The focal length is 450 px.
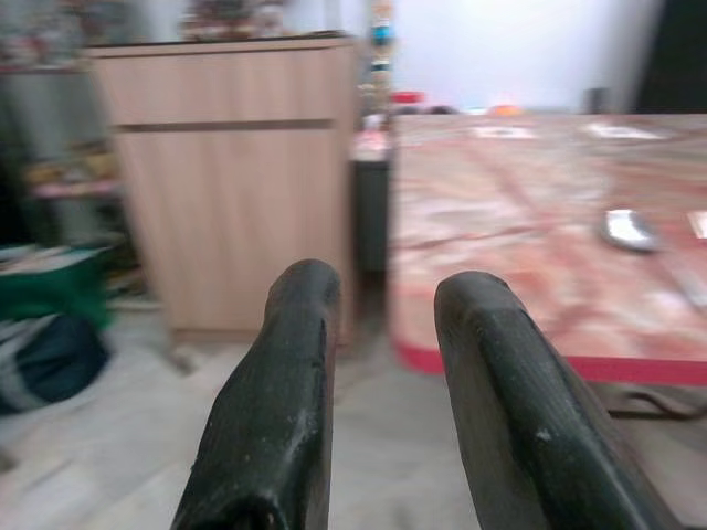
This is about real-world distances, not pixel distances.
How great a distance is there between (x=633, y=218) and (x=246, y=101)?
84.2cm

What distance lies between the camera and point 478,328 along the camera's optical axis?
0.077m

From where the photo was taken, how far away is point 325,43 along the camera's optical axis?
92.8 centimetres

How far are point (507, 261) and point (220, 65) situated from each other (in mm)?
848

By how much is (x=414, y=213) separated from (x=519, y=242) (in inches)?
4.34

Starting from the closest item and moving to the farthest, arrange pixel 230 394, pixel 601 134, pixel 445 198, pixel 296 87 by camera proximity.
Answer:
1. pixel 230 394
2. pixel 445 198
3. pixel 601 134
4. pixel 296 87

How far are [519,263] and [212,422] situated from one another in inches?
13.33

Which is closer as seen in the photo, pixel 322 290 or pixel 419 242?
pixel 322 290

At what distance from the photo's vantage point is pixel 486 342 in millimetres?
74

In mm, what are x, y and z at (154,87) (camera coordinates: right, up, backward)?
(-457, 403, -1002)

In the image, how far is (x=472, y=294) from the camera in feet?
0.292

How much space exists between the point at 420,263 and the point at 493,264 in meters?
0.059

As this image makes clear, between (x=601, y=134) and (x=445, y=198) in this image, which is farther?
(x=601, y=134)

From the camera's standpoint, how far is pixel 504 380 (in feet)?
0.216

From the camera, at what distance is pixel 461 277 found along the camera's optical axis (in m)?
0.100

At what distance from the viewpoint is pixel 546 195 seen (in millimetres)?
513

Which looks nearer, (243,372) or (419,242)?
(243,372)

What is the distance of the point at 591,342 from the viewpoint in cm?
27.2

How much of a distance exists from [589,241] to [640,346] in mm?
155

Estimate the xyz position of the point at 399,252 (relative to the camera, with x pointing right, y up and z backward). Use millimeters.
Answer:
(35, 13, -381)

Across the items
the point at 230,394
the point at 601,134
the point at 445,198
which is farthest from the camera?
the point at 601,134

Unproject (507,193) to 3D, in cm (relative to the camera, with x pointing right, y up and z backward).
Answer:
(17.3, 8.5, -52.0)

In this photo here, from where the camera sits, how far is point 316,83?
96.9 centimetres
